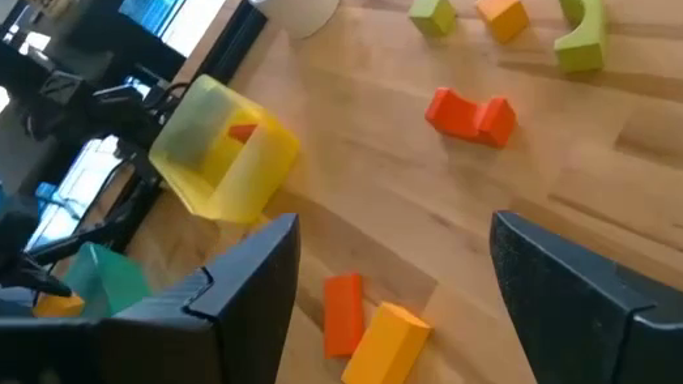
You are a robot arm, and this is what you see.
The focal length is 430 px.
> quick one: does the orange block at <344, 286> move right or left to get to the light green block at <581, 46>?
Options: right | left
right
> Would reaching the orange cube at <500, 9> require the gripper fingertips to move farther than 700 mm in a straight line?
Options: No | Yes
No
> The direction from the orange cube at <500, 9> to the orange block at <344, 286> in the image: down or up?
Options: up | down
down
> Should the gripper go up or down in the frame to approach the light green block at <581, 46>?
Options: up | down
up
